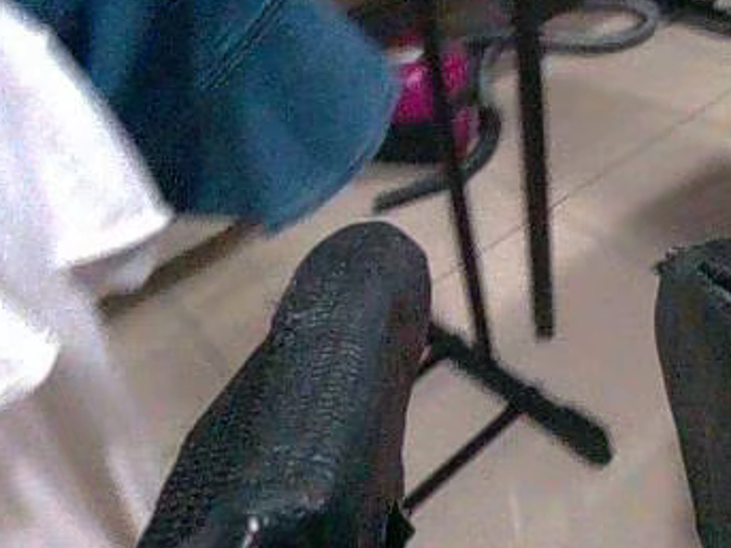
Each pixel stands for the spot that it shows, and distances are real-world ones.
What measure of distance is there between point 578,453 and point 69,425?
0.635 metres

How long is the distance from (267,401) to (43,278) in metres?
0.527

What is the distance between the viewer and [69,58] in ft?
1.764

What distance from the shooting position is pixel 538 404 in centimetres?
109.8

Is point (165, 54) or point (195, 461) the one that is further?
point (165, 54)

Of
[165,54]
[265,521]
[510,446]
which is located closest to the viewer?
[265,521]

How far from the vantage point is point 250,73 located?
578 millimetres

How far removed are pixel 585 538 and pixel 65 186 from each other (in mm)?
693

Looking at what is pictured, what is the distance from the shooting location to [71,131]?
521 millimetres

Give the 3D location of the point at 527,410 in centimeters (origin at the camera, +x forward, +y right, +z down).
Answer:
(110.4, 20.8, 17.4)

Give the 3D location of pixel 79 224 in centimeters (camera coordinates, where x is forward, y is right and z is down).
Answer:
(54.5, -17.0, -3.0)

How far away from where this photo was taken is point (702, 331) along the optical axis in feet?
0.267

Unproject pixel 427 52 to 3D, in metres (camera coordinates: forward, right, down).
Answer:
(0.864, 0.063, -0.224)

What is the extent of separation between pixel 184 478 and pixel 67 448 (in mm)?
603

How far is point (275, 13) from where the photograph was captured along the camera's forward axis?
559mm

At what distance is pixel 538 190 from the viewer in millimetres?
1035

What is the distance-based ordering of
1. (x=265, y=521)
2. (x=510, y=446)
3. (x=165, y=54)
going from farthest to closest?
1. (x=510, y=446)
2. (x=165, y=54)
3. (x=265, y=521)

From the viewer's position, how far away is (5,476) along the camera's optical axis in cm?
61.7

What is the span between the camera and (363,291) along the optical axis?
0.082 meters

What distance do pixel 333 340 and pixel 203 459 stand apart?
0.014 meters

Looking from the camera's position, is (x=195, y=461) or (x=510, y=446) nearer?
(x=195, y=461)
